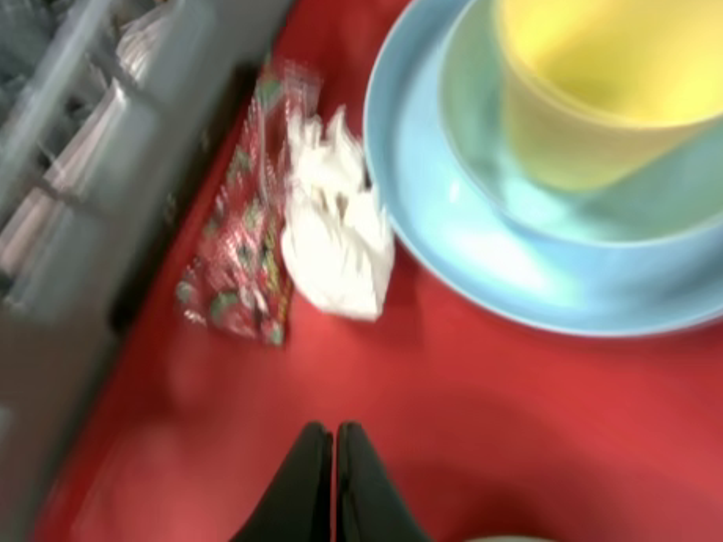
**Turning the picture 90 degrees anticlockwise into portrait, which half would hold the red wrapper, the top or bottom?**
Bottom

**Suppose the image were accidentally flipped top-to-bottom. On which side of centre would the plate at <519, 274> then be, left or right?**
Right

